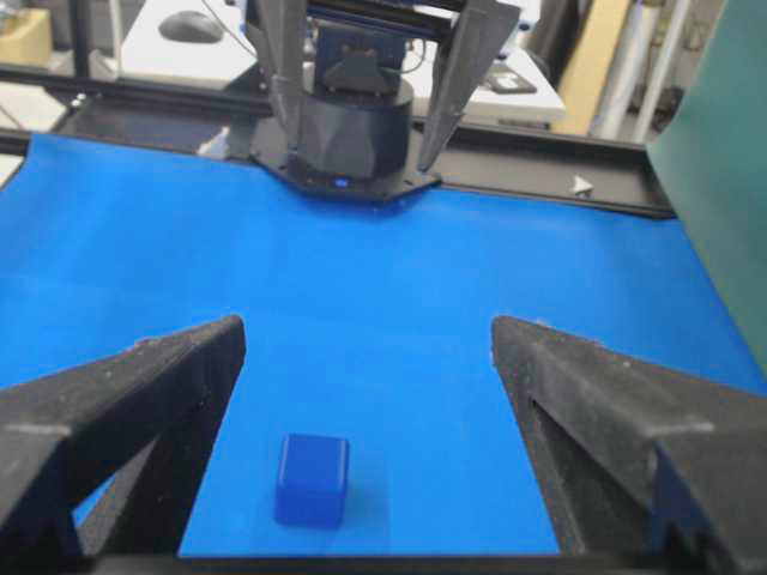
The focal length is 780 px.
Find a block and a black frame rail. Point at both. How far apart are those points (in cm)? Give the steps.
Block: pixel (312, 479), depth ≈ 44.0 cm
Black frame rail: pixel (563, 198), depth ≈ 82.4 cm
Gap in the image plane ≈ 31.3 cm
Depth gap = 82.4 − 44.0 = 38.4 cm
Total distance = √(gap in the image plane² + depth gap²) = √(31.3² + 38.4²) = 49.5 cm
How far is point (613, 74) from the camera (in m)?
2.71
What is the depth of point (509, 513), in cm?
48.9
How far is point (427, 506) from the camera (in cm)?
48.4
